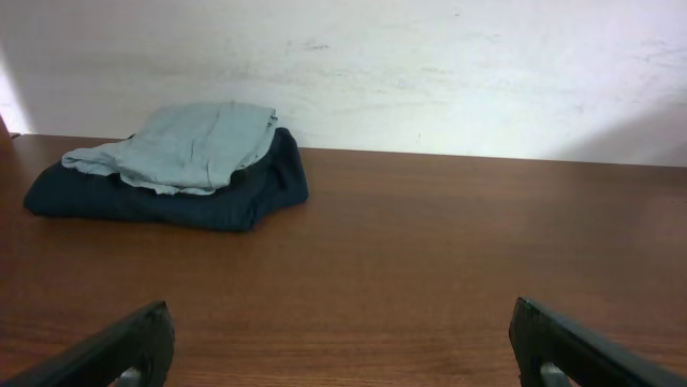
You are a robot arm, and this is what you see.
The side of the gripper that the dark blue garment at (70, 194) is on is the left.
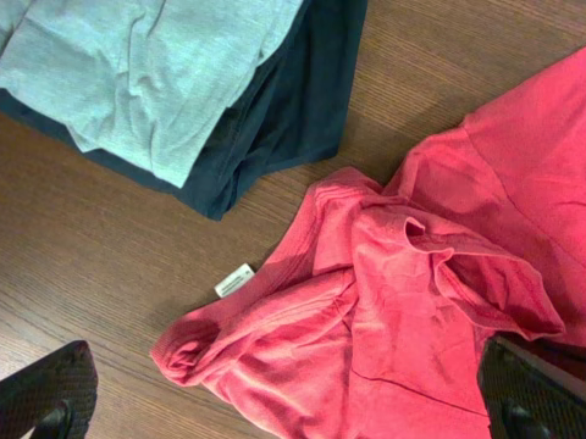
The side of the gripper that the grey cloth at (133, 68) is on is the left.
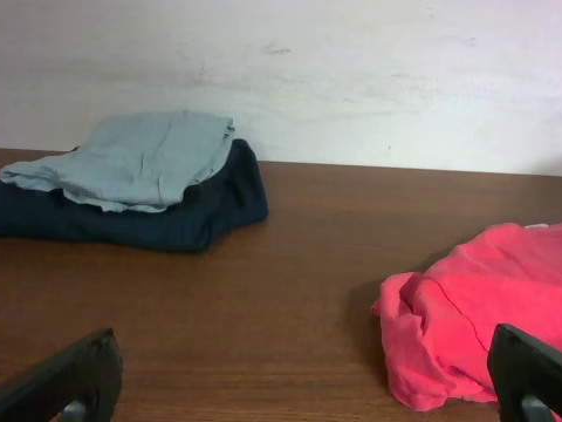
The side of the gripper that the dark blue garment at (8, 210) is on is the left.
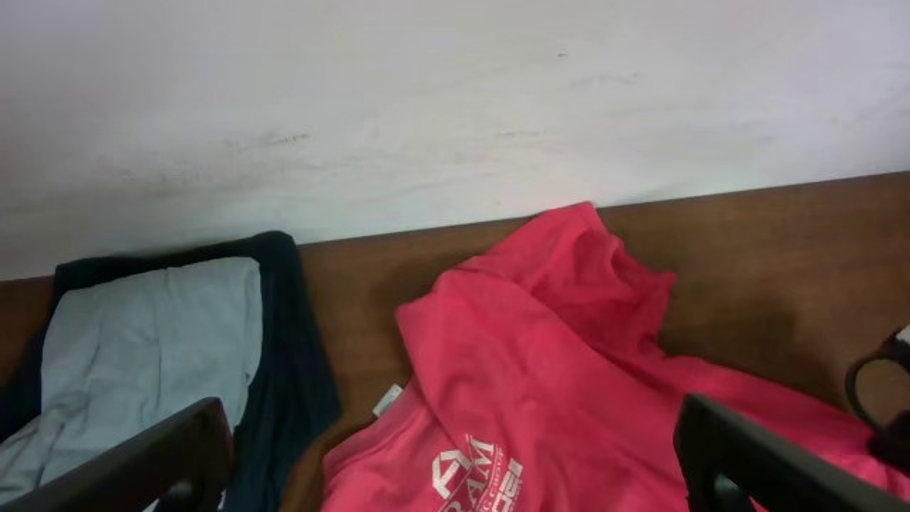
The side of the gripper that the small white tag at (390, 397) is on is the left.
